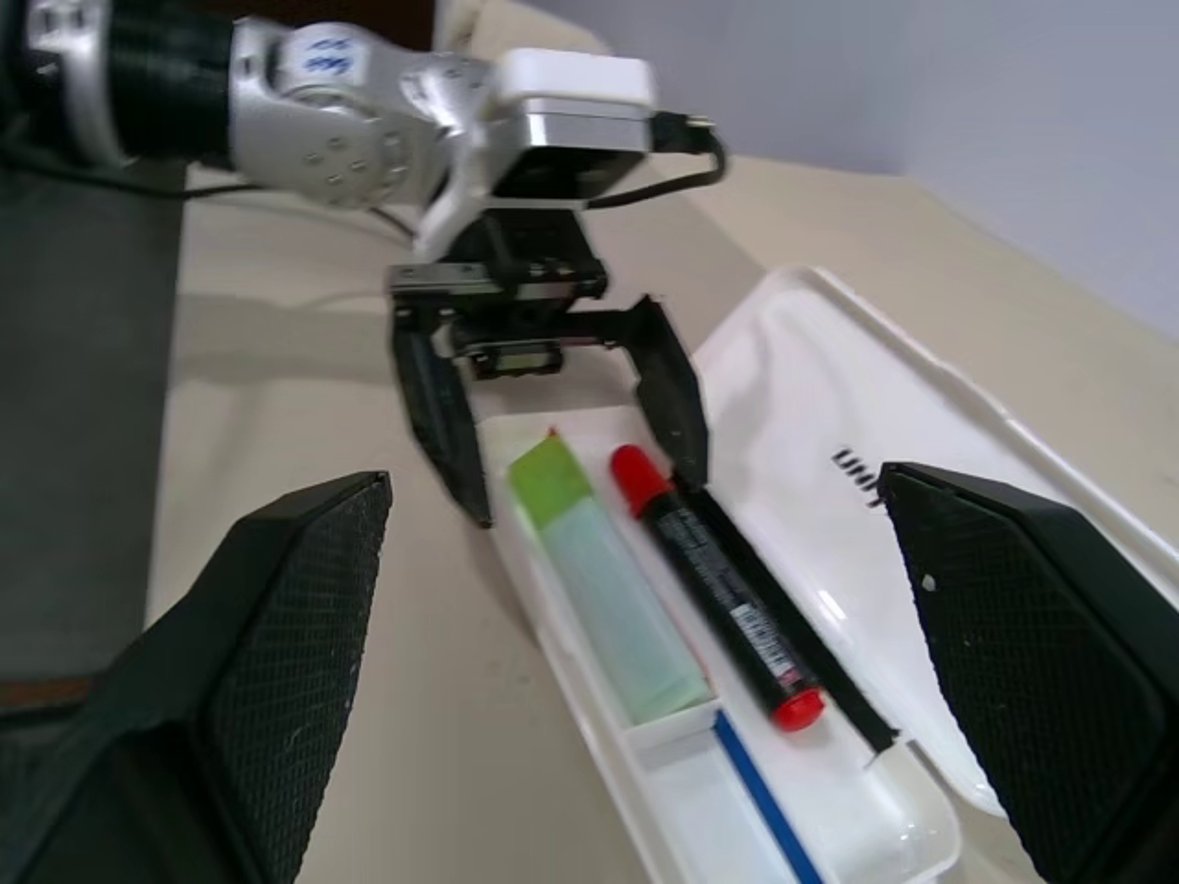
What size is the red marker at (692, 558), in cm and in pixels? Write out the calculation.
True size: about 12.6 cm
Edges: (617, 452), (809, 722)
Size in pixels = sqrt((809 - 617)^2 + (722 - 452)^2) = 331 px
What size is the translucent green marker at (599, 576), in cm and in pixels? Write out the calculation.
True size: about 10.5 cm
Edges: (530, 452), (675, 711)
Size in pixels = sqrt((675 - 530)^2 + (711 - 452)^2) = 297 px
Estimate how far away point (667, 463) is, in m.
0.310
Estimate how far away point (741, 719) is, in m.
0.230
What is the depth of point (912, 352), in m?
0.270
